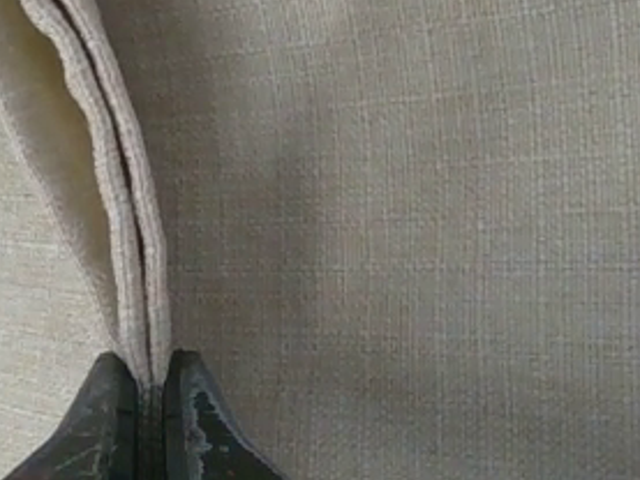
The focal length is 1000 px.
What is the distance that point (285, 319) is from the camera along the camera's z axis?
6.25 inches

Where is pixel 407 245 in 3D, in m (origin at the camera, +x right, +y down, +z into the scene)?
(0.012, 0.001, 0.151)

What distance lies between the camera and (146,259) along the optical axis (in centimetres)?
13.7

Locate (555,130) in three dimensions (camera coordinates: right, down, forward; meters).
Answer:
(0.032, -0.015, 0.142)

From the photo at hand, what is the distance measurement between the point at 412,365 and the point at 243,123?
0.047m

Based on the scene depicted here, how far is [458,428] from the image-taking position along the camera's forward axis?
146 millimetres

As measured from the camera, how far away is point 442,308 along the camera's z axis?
148 mm

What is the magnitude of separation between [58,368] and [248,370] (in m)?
0.031

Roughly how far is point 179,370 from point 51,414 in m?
0.040

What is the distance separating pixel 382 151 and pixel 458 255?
2.0 centimetres

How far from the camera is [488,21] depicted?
14.6 centimetres

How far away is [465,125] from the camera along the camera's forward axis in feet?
0.483

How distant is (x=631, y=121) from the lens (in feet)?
0.450

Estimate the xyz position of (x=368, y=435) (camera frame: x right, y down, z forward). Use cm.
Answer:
(0.7, 2.9, 15.2)

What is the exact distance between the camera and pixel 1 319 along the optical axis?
0.553ft

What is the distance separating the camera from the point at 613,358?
0.449 ft

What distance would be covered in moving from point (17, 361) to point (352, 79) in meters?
0.073

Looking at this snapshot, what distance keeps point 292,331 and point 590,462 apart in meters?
0.047
